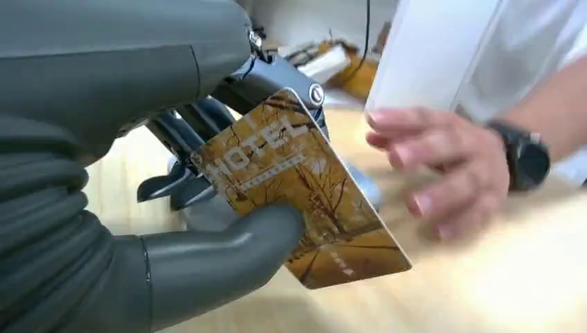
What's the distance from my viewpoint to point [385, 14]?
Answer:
64.3 cm.
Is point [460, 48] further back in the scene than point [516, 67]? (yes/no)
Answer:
No.
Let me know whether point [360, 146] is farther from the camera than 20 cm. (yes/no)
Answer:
Yes.
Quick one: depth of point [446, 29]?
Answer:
44.2 cm.
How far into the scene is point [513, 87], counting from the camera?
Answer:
58.1 cm.
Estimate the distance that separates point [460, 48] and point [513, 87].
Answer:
20.3 cm.
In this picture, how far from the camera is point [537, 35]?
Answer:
53.2 cm.
